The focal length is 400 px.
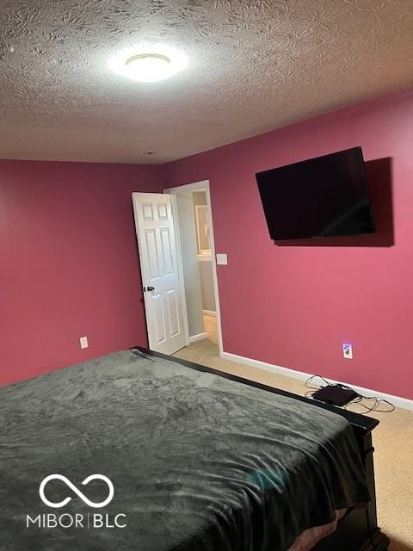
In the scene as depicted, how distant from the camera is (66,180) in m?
4.11

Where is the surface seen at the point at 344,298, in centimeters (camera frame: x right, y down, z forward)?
(116, 19, 337)

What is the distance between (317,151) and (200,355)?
2.66 meters

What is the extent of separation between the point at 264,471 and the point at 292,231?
7.81ft

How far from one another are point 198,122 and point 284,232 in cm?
119

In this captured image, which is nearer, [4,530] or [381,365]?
[4,530]

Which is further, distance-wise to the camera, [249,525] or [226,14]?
[226,14]

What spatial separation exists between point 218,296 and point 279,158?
1.67 m

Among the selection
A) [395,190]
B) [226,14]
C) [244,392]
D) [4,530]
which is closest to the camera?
[4,530]

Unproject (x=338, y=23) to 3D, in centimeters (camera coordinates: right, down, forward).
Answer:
(55, -105, 167)

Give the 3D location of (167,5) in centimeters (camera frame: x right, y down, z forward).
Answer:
(-14, -96, 143)

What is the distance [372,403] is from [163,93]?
2760 mm

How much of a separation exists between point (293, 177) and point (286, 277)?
37.6 inches

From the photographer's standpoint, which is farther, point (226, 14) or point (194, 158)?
point (194, 158)

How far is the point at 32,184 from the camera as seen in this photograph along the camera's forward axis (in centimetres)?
390

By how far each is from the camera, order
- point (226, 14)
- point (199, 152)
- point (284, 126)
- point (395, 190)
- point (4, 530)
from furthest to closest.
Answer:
point (199, 152)
point (284, 126)
point (395, 190)
point (226, 14)
point (4, 530)

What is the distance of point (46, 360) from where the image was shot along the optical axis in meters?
4.06

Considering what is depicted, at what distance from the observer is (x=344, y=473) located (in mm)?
1598

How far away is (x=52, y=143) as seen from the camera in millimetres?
3299

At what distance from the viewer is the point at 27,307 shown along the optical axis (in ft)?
12.8

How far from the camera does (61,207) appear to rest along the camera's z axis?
409 centimetres

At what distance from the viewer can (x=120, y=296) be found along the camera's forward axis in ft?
15.0

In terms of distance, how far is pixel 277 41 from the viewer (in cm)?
181
